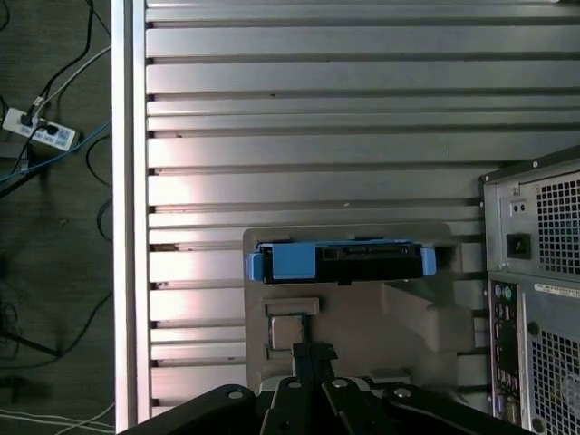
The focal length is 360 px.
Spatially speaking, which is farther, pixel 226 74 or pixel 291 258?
pixel 226 74

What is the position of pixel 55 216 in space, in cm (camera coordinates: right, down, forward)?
(-78.0, -1.8, 119.7)

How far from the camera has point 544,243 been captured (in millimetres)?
311

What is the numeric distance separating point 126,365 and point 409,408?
34.7 cm

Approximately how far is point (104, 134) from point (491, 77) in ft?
3.914

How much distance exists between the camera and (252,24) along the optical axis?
0.391 metres

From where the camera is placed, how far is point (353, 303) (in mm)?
370

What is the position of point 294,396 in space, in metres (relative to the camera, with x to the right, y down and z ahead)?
(0.002, 0.051, 0.104)

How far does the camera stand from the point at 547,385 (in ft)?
0.959

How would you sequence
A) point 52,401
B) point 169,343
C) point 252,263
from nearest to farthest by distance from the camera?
point 252,263 → point 169,343 → point 52,401

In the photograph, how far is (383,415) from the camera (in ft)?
0.304

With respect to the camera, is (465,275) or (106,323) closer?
(465,275)

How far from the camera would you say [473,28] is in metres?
0.394

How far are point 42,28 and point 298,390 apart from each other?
5.225ft

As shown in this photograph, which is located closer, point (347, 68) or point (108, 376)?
point (347, 68)

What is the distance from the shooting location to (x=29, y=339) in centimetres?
117.8

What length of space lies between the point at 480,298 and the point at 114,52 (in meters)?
0.472

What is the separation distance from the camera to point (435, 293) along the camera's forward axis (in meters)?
0.375

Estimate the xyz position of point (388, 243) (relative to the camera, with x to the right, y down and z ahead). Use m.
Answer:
(0.065, 0.014, 0.234)

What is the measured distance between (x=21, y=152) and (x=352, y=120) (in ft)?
3.791

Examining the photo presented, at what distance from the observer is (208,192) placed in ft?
1.248

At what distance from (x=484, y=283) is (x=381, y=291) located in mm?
113

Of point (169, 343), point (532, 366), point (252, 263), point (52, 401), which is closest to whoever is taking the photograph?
point (252, 263)
